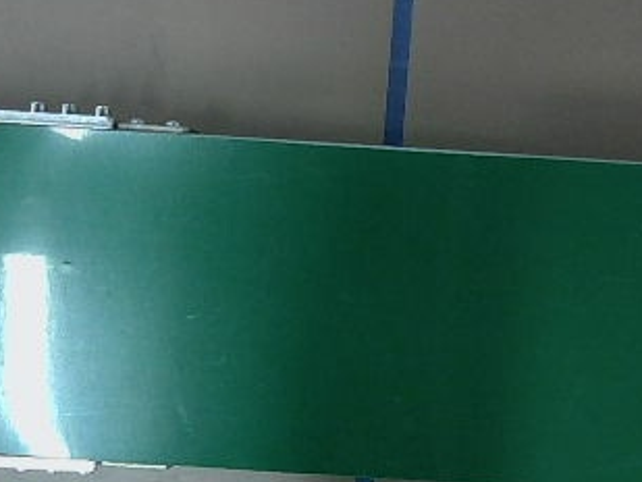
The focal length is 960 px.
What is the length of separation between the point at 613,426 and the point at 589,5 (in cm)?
21.1

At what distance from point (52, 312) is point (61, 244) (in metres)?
0.031

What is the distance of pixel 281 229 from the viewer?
0.429 m

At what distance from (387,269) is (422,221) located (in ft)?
0.086

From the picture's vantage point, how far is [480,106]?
50.1 centimetres

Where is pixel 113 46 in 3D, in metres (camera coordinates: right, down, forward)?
(-0.105, -0.098, 0.485)

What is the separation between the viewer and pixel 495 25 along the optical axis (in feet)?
1.636

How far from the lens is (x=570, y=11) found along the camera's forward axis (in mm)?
501

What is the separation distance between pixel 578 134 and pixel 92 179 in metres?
0.248

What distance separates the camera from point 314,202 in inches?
16.91

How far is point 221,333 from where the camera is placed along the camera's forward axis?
43.0 centimetres

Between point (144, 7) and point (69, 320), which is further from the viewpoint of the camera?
point (144, 7)

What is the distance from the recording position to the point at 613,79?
0.505m

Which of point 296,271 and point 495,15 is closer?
point 296,271

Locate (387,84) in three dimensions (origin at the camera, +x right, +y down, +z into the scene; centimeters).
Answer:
(3.3, -7.9, 49.7)

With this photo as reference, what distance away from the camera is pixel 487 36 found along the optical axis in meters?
0.499

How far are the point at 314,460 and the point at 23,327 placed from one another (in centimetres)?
14.5

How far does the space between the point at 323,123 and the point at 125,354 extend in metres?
0.158

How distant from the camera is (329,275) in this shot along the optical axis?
432 mm

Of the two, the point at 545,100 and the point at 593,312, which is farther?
the point at 545,100

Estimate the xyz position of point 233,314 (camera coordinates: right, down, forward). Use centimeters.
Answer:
(-3.9, 3.3, 43.0)
